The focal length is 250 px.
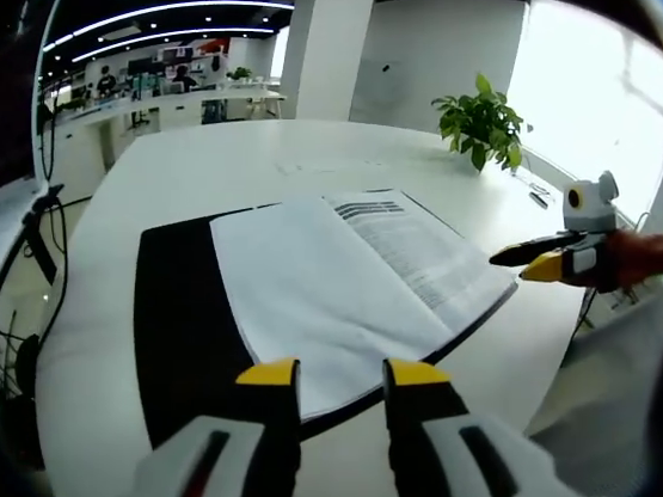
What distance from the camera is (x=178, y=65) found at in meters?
3.032

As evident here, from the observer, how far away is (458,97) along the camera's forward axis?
2084 millimetres

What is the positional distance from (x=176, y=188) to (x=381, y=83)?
335.4 centimetres

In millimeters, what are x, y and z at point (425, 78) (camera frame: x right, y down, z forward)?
(1085, -1997, 2301)

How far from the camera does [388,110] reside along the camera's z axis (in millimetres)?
2884

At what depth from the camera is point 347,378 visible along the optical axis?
0.189 m

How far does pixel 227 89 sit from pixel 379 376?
3.323m

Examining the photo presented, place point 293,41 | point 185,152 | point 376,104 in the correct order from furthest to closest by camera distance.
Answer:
point 376,104 → point 293,41 → point 185,152

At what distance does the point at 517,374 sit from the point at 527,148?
2.454 meters

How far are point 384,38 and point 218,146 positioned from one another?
341.4 cm

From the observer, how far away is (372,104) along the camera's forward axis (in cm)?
307.2

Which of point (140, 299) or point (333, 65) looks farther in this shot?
point (333, 65)

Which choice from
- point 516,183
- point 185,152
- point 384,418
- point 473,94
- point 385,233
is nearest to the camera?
point 384,418

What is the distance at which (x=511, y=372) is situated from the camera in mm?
200

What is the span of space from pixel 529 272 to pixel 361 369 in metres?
0.180

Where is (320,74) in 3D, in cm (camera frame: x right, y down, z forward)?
(-14.1, -193.8, 232.5)

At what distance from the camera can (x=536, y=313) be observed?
10.73 inches

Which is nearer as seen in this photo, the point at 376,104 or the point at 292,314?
the point at 292,314

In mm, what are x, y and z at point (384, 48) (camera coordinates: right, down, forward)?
(688, -2745, 2588)

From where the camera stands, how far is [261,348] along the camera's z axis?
0.662 ft

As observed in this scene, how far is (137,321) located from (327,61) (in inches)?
117.38

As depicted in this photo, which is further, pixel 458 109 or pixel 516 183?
pixel 516 183

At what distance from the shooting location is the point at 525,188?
870 mm
